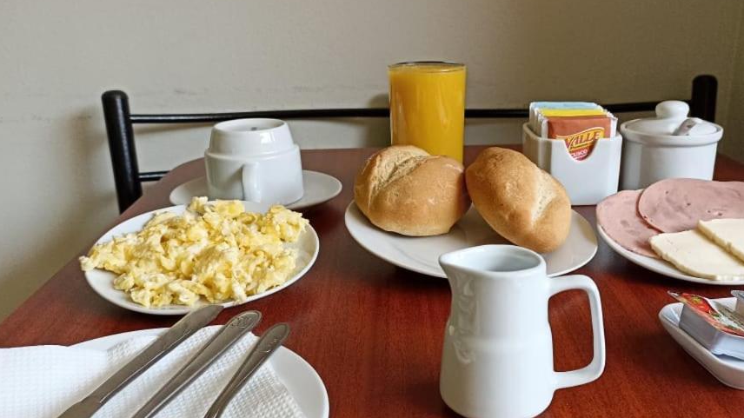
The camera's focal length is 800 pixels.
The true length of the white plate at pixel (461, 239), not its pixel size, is 18.0 cm.
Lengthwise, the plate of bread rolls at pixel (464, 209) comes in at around 17.4 cm.
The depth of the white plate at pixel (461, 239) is 60.7 cm.
